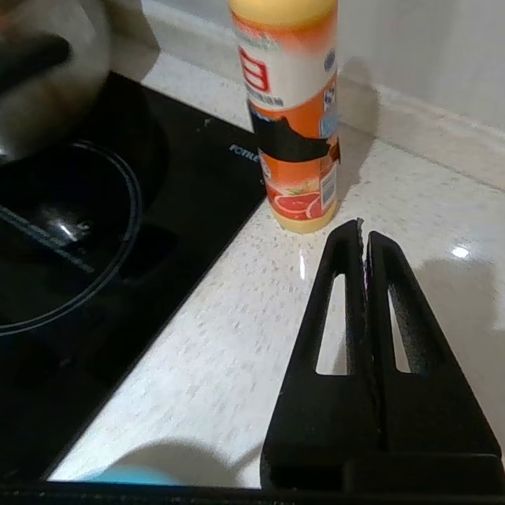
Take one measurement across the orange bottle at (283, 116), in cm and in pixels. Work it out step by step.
True span: about 5.2 cm
Edge pixels: (250, 117), (338, 115)
Span in the image = sqrt((338 - 250)^2 + (117 - 115)^2) = 88 px
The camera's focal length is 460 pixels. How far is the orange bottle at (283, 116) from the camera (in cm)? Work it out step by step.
Depth = focal length * true span / span in the image = 460 * 5.2 / 88 = 27.2 cm
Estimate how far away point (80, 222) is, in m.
0.371
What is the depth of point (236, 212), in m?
0.375
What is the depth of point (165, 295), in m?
0.338
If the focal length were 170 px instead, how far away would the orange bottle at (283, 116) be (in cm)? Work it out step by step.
Depth = focal length * true span / span in the image = 170 * 5.2 / 88 = 10.0 cm
